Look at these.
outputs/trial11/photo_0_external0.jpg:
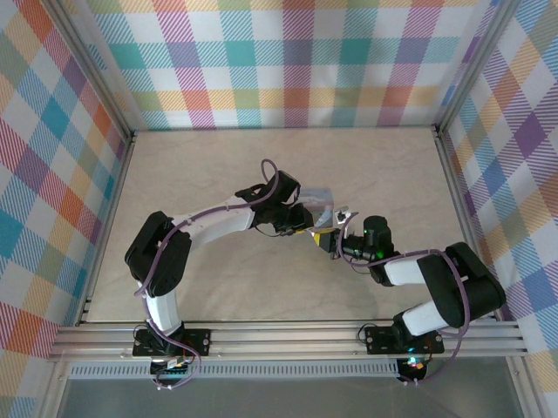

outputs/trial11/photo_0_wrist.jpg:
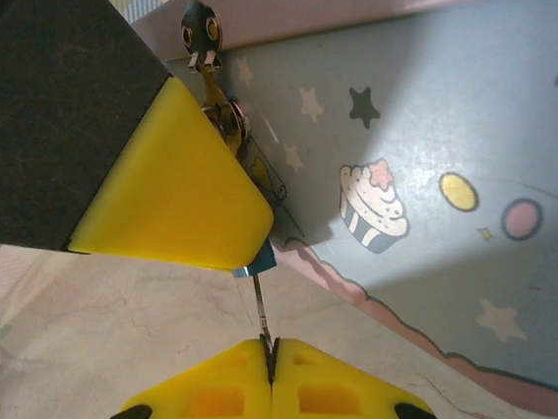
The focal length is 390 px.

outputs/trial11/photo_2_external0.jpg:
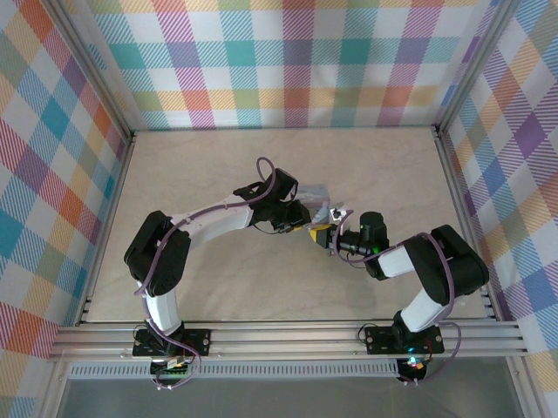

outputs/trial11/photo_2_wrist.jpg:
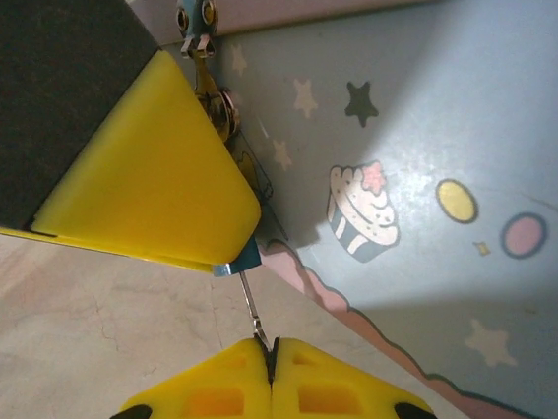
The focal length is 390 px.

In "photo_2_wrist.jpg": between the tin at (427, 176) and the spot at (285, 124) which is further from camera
The spot at (285, 124) is farther.

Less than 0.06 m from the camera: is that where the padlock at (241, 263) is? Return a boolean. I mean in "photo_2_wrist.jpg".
false

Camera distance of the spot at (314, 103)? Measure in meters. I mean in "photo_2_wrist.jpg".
About 0.070 m.

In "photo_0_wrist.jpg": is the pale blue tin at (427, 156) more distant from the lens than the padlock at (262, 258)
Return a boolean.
false

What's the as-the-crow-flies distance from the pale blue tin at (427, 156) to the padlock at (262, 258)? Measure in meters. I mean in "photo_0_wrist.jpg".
Around 0.047 m, point to point.

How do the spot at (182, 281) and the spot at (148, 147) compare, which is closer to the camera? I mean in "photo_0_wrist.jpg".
The closer one is the spot at (148, 147).

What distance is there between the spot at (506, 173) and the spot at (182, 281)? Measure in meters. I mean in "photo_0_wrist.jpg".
I get 0.241 m.

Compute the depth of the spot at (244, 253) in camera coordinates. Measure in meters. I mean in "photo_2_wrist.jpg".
0.086 m or so.

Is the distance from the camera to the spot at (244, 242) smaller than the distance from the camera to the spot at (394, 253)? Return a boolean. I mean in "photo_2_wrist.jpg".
false

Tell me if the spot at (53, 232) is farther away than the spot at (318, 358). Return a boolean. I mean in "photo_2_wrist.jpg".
false

